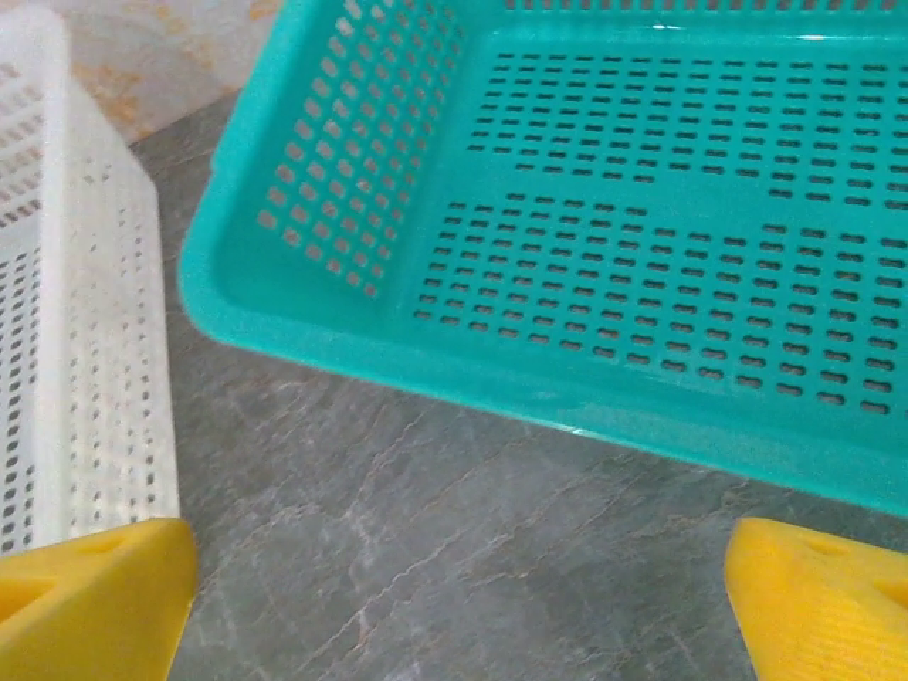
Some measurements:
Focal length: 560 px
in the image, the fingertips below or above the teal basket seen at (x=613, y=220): Below.
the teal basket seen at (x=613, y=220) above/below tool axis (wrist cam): Up 5 millimetres.
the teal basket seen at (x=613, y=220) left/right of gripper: Right.
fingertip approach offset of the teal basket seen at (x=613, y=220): 197 millimetres.
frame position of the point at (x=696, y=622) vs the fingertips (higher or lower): Lower.
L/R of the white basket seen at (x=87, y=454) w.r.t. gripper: Left.
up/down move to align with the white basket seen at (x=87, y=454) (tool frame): Down 60 millimetres.
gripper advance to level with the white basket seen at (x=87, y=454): 101 millimetres.
